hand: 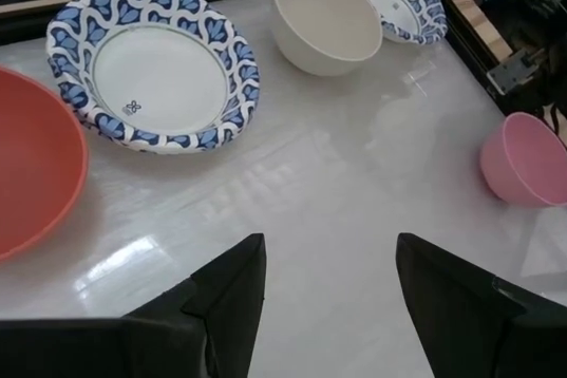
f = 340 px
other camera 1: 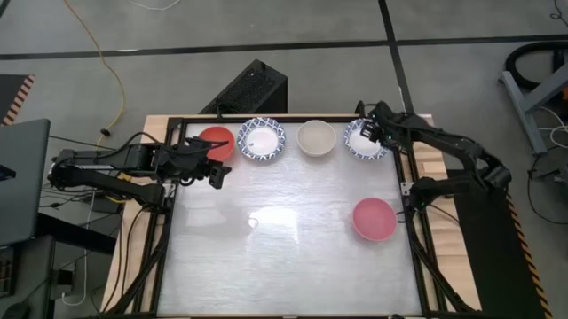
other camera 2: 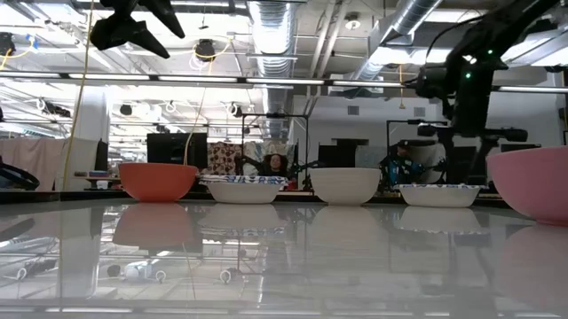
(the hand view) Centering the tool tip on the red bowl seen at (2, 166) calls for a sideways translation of 9.9 in to the left.
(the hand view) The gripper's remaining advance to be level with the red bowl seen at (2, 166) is 6.6 in.
